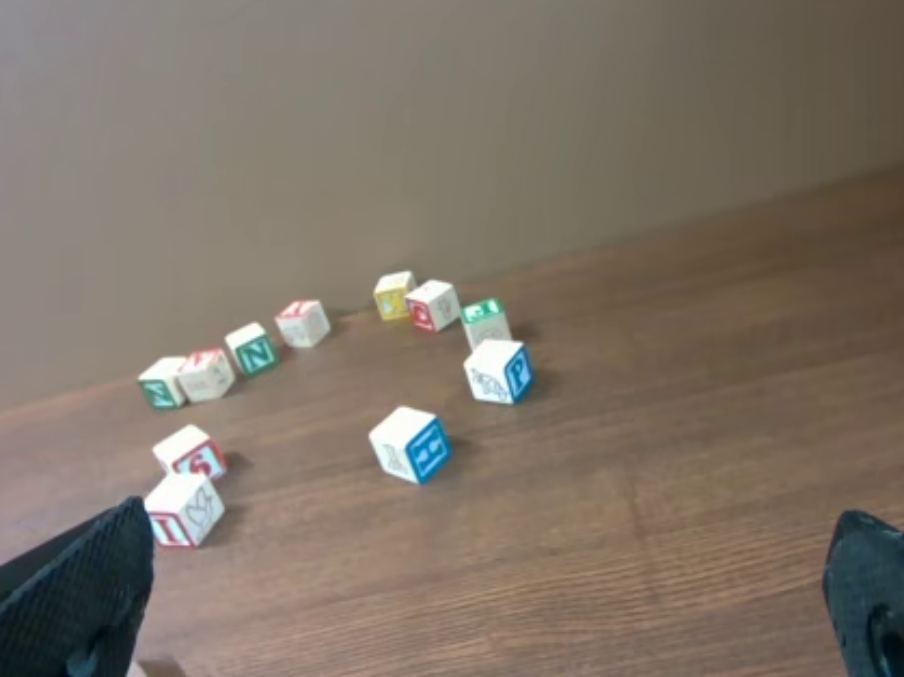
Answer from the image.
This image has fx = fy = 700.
Find the true width of the blue-faced cube seen at (x=413, y=449). Answer in a sentence.
Answer: Side to side, the width of the blue-faced cube seen at (x=413, y=449) is about 0.044 m.
distance from camera to the green-edged block seen at (x=253, y=352)? Answer in a sentence.
Answer: The camera's distance to the green-edged block seen at (x=253, y=352) comes out to 0.578 m.
